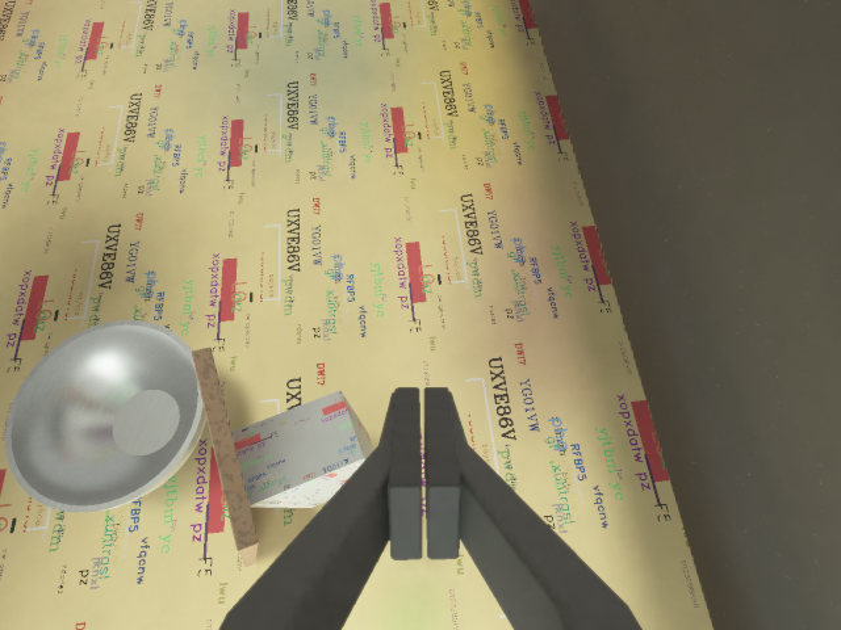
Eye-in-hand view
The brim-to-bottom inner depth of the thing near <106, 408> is 5.8 cm.
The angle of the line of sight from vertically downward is 23°.
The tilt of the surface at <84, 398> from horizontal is 45°.
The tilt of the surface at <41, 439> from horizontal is 63°.
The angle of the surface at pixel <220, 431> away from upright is 72°.
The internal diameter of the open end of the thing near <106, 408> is 14.1 cm.
